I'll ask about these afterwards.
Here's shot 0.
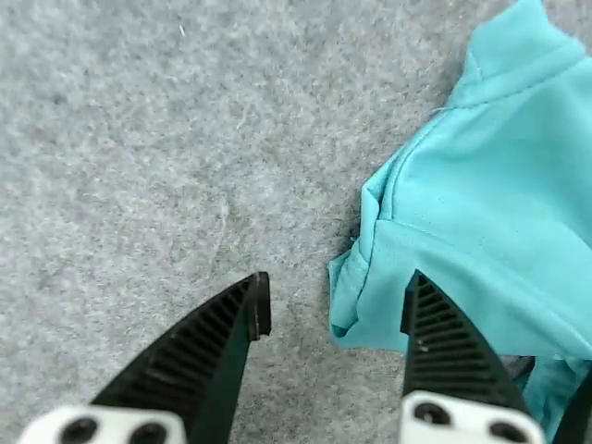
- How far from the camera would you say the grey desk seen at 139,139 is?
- Approximately 150 mm.
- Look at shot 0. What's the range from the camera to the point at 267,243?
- Approximately 170 mm.
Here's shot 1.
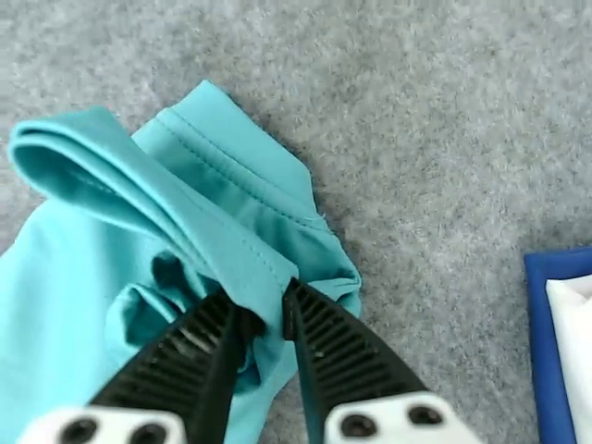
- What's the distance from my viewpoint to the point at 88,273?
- Approximately 159 mm.
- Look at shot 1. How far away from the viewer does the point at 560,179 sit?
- Approximately 195 mm.
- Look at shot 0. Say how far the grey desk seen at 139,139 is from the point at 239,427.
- Approximately 145 mm.
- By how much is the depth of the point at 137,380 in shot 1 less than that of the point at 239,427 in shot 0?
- 122 mm.
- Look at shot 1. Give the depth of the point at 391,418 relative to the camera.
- Approximately 73 mm.
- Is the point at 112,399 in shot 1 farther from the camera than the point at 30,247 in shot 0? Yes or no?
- No.
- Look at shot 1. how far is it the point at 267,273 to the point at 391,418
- Approximately 59 mm.
